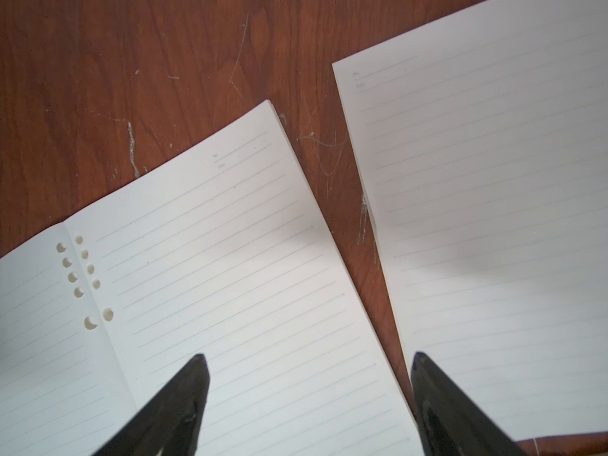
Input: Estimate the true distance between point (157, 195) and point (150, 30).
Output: 9.7cm
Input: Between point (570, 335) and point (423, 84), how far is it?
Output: 15.2cm
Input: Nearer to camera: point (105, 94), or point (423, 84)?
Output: point (423, 84)
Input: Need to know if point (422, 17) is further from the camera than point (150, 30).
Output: no
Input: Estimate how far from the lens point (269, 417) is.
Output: 15.7cm
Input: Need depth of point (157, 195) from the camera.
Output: 16.4cm
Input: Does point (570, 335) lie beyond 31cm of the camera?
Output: no
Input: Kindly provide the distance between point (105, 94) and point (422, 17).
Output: 19.9cm
